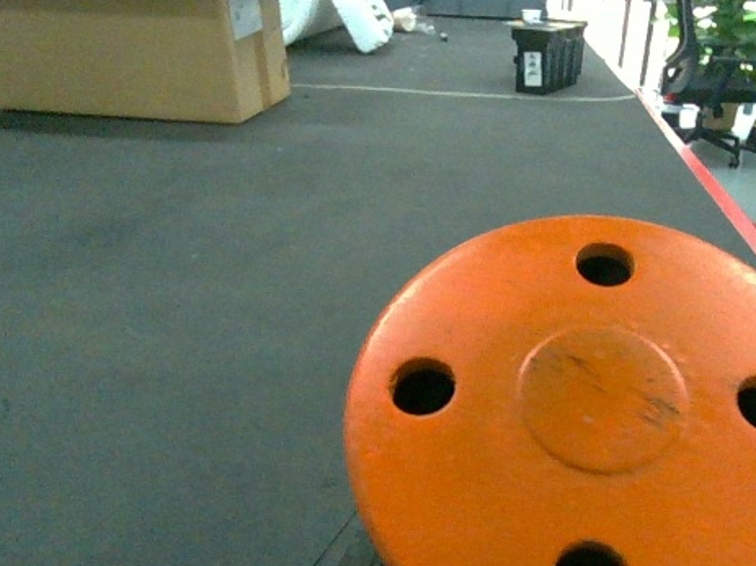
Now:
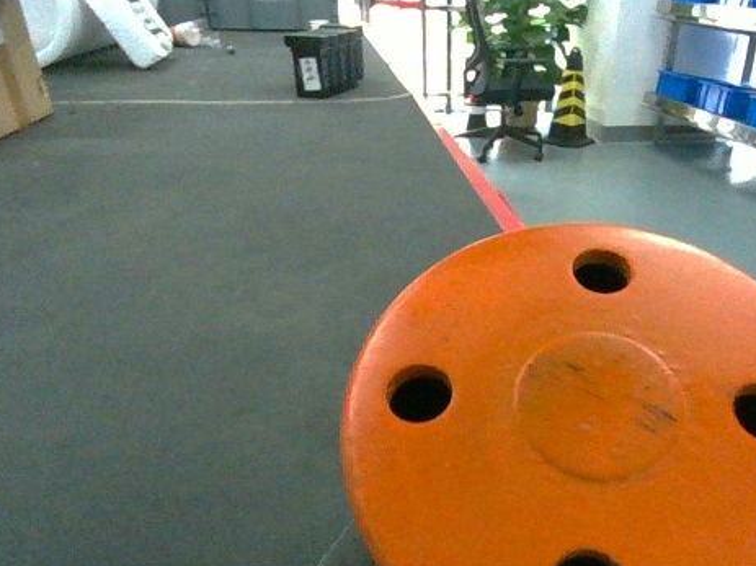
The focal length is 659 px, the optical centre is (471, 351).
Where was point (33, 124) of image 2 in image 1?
[273, 107]
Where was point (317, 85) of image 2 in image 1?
[538, 81]
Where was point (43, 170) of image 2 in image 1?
[283, 155]
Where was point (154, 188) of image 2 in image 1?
[385, 183]
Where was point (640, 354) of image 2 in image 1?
moved
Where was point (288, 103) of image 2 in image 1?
[506, 98]
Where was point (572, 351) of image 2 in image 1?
moved
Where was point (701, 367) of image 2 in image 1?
moved
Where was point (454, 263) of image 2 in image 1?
moved
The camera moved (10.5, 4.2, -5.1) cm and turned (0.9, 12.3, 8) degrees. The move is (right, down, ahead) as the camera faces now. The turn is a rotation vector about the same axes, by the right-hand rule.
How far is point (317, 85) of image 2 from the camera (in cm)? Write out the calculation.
Same point in image 1: (538, 81)
Lens distortion: small
Without the rotation = (538, 81) rotated by (-0.9, -12.3, -8) degrees = (359, 94)
Disparity in x = 359 - 317 = 42 px
Pixels from centre = 359 - 471 = -112 px
Depth = (focal length * move right - pixels from centre * move ahead) / disparity = (659 * 10.5 - (-112) * (-5.1)) / 42 = (6919.5 - 571.2) / 42 = 6348.3 / 42 = 151.2 cm
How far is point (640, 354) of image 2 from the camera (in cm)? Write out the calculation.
Same point in image 1: it moved, so can't triangulate
Depth by eye ~ 6.9 cm
